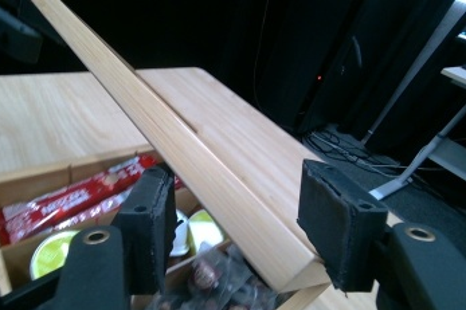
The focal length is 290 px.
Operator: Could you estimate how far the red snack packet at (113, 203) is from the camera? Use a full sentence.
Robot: The camera's distance to the red snack packet at (113, 203) comes out to 272 millimetres.
